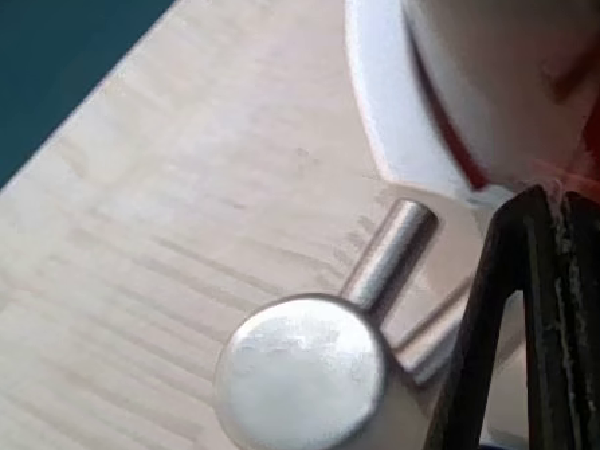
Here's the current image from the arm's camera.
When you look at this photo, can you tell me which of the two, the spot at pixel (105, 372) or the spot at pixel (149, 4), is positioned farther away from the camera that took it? In terms of distance to the camera, between the spot at pixel (105, 372) and the spot at pixel (149, 4) the larger belongs to the spot at pixel (149, 4).
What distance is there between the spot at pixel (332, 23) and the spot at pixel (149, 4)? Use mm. Between the spot at pixel (332, 23) and the spot at pixel (149, 4), the distance is 492 millimeters.
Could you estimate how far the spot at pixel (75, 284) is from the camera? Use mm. The z-distance from the camera to the spot at pixel (75, 284) is 469 millimeters.
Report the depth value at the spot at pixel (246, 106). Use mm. The spot at pixel (246, 106) has a depth from the camera of 488 millimeters.
